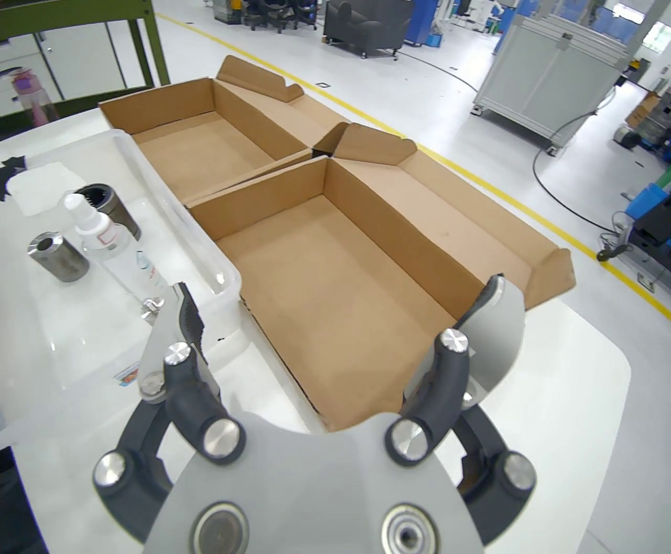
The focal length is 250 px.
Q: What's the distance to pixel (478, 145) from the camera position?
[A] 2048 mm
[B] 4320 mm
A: [A]
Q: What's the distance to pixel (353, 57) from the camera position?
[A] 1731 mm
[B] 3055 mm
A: [B]
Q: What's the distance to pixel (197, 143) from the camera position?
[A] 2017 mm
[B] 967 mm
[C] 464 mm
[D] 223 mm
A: [C]
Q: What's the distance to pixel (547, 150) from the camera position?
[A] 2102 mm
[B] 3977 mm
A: [A]
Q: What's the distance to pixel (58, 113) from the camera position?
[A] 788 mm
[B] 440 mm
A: [A]
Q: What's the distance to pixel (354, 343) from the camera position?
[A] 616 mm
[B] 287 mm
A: [B]
